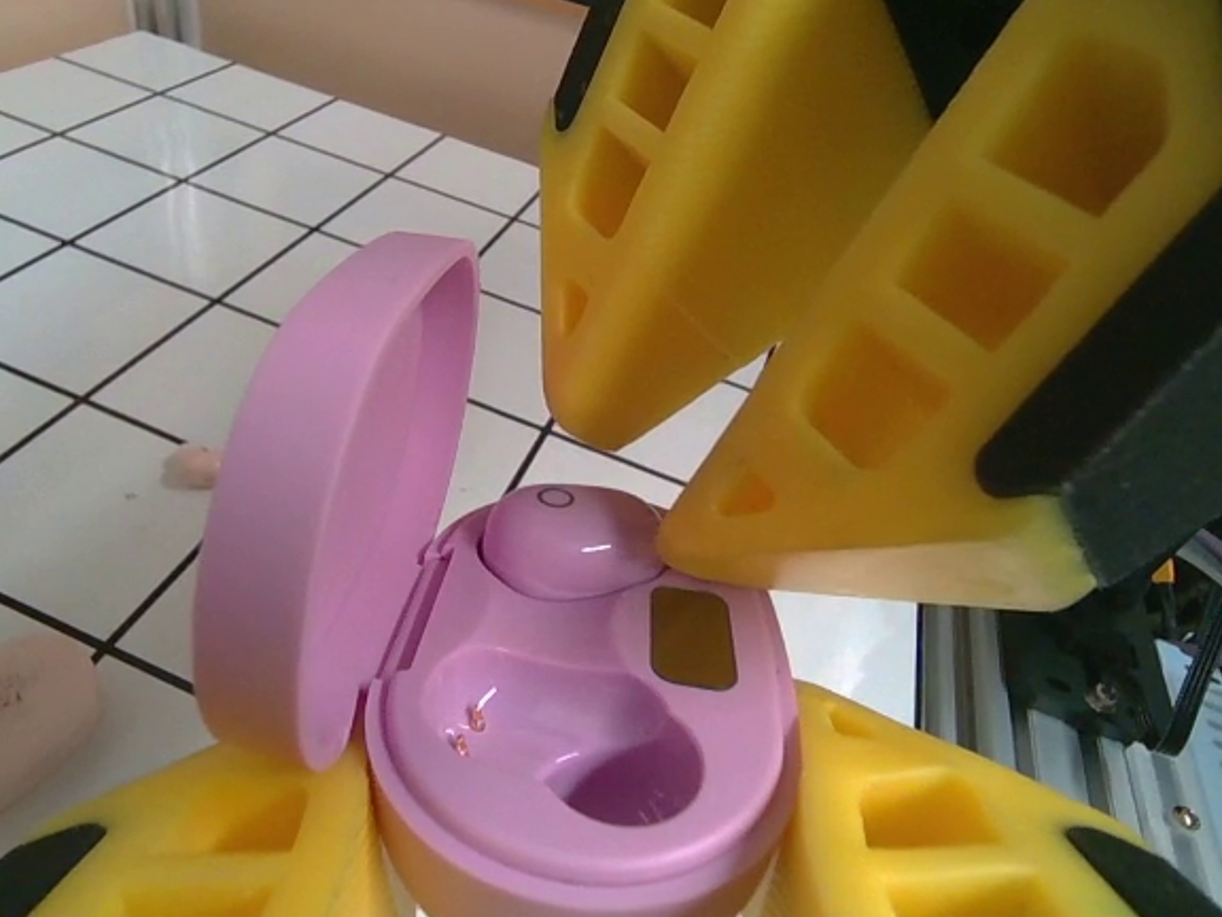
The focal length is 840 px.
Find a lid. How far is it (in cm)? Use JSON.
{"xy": [340, 453], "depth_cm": 5.4}
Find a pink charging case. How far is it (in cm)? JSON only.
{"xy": [575, 707], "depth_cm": 7.9}
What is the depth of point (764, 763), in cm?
7.1
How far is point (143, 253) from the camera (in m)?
0.486
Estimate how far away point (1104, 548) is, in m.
0.068
